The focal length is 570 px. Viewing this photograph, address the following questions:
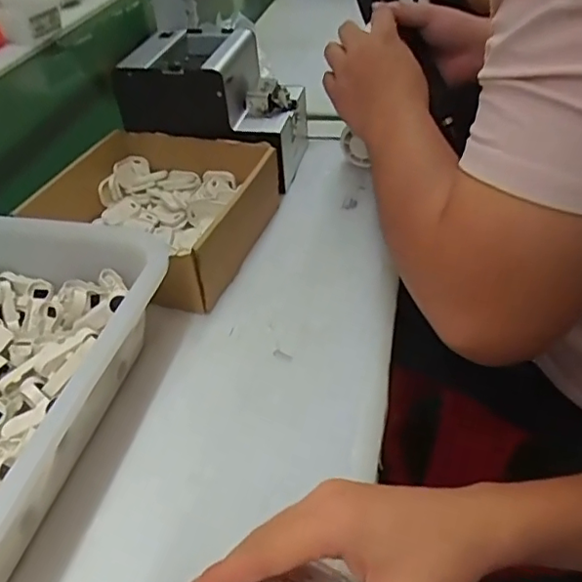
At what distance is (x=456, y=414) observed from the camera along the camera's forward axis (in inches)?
37.59

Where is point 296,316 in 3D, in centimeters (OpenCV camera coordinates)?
(0.5, 2.3, 50.0)

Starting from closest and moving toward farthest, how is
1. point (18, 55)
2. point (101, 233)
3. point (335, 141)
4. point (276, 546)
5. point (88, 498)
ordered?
point (276, 546) → point (88, 498) → point (101, 233) → point (335, 141) → point (18, 55)

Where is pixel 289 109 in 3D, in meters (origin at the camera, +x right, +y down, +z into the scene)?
(-0.002, -0.204, 0.645)

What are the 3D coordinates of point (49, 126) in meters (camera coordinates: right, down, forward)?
(-0.479, -0.326, 1.134)

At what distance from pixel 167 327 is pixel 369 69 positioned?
0.957ft

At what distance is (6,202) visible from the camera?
1.047m

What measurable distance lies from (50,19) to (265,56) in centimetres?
51.7

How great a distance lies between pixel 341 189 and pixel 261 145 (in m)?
0.109

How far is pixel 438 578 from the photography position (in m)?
0.255

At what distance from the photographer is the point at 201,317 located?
51.0 centimetres

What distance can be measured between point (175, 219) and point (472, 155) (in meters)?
0.347

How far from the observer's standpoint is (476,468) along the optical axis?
3.242ft

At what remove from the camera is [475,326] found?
0.356 m

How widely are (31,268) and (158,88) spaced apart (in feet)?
0.734

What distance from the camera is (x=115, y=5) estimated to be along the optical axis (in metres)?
1.439

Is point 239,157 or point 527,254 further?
point 239,157

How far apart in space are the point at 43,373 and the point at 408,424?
2.315ft

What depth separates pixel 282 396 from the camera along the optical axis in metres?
0.443

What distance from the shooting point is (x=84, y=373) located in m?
0.395

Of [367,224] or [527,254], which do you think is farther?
[367,224]

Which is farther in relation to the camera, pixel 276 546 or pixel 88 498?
pixel 88 498

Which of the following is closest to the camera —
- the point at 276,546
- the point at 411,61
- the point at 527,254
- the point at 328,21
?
the point at 276,546
